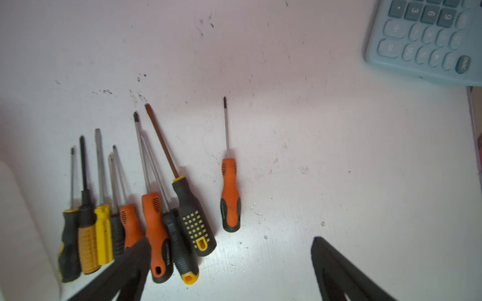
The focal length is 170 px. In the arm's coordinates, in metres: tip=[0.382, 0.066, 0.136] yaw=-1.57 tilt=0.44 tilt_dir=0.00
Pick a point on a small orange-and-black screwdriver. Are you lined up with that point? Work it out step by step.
Small orange-and-black screwdriver: pixel (230, 198)
Going straight down, the gripper lands at: (235, 193)
Offset right in the image ≈ -0.006 m
Offset up in the image ≈ -0.005 m
Image right, in the arm's axes = (cos(yaw), sin(yaw)) = (cos(-1.57), sin(-1.57)) = (0.001, -1.000)
Image up, in the arm's axes = (-sin(yaw), cos(yaw)) = (1.000, 0.001)
Move = offset right × image right + offset up × image up = -0.006 × (0.001, -1.000) + (-0.005) × (1.000, 0.001) = (-0.005, 0.006) m
Target = tip + move = (0.382, 0.066) + (-0.005, 0.006) = (0.377, 0.072) m
Length of the move = √((-0.005)² + 0.006²) = 0.008 m
Lined up (within 0.02 m)? 0.008 < 0.02, so yes
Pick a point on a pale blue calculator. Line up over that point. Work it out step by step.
Pale blue calculator: pixel (429, 39)
Going straight down, the gripper lands at: (235, 193)
Offset right in the image ≈ 0.218 m
Offset up in the image ≈ 0.167 m
Image right, in the arm's axes = (cos(yaw), sin(yaw)) = (cos(-1.57), sin(-1.57)) = (0.001, -1.000)
Image up, in the arm's axes = (-sin(yaw), cos(yaw)) = (1.000, 0.001)
Move = offset right × image right + offset up × image up = 0.218 × (0.001, -1.000) + 0.167 × (1.000, 0.001) = (0.167, -0.218) m
Target = tip + move = (0.382, 0.066) + (0.167, -0.218) = (0.549, -0.152) m
Length of the move = √(0.167² + (-0.218)²) = 0.275 m
Lined up before moving (within 0.02 m)? 0.275 ≥ 0.02, so no
